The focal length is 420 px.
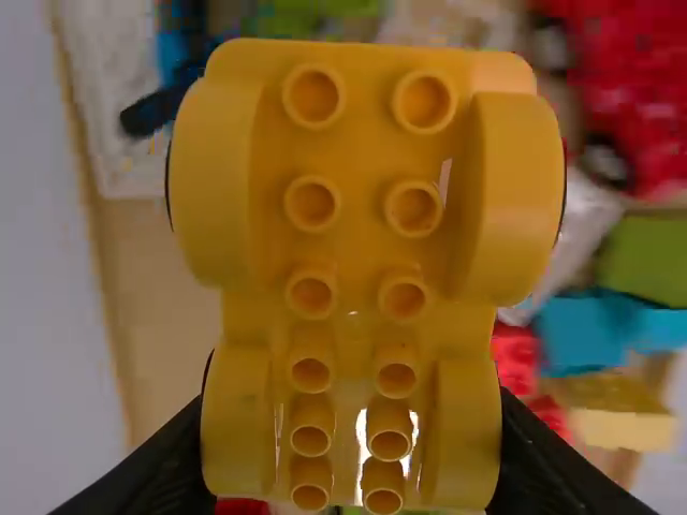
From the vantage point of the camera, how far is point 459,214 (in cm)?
7.0

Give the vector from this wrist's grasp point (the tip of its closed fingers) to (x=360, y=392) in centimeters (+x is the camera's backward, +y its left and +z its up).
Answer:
(1.0, -0.1, 0.8)

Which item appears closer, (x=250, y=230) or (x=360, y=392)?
(x=250, y=230)

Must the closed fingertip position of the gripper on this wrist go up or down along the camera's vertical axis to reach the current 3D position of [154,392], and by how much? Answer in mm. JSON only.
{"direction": "down", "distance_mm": 36}

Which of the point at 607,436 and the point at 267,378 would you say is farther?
the point at 607,436

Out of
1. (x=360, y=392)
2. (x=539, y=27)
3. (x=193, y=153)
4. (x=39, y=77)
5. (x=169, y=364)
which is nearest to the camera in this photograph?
(x=193, y=153)

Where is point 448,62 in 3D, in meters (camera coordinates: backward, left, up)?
(-0.068, -0.016, 0.033)

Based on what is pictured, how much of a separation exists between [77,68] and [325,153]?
15.3 centimetres

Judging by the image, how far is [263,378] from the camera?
77mm

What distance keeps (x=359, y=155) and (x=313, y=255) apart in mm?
19

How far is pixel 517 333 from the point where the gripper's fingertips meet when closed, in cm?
12.0

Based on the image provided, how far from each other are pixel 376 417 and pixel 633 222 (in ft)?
0.485

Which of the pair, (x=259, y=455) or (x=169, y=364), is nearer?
(x=259, y=455)

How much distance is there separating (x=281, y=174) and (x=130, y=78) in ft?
0.429

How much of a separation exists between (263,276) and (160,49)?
12.0 cm

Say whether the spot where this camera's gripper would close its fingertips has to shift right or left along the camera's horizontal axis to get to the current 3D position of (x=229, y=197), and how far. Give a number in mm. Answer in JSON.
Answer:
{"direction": "left", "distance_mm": 19}

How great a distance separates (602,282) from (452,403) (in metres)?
0.140

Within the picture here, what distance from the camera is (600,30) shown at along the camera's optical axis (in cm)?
14.0

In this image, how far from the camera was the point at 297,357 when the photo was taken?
7.8cm

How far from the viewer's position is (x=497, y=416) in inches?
3.00

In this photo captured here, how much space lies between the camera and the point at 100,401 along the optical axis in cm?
22.7

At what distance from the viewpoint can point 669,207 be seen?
0.173 meters

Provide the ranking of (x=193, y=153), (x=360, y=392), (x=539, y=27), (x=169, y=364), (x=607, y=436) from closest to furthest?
(x=193, y=153) → (x=360, y=392) → (x=539, y=27) → (x=607, y=436) → (x=169, y=364)

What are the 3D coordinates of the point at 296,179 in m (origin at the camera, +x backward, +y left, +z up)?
(-0.066, 0.009, 0.013)

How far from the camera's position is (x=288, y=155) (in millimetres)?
69

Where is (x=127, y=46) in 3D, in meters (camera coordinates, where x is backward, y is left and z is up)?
(-0.158, 0.086, 0.082)

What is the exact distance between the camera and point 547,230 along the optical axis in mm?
63
